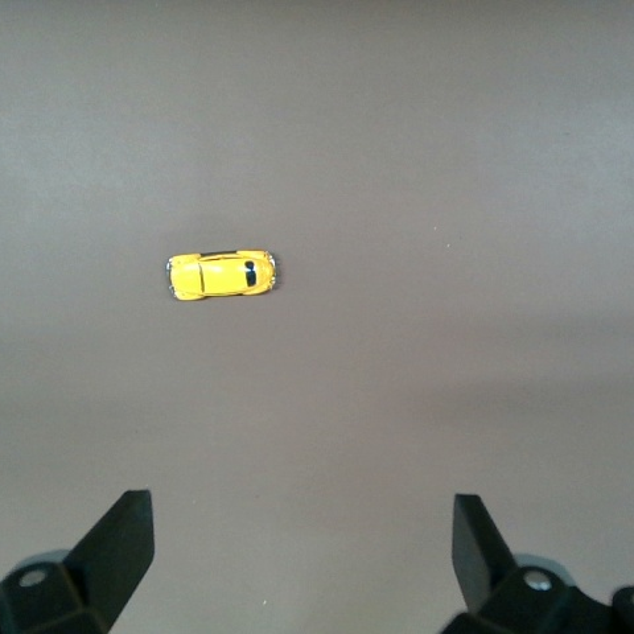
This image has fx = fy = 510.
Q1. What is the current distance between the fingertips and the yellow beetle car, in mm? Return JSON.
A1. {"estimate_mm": 381}

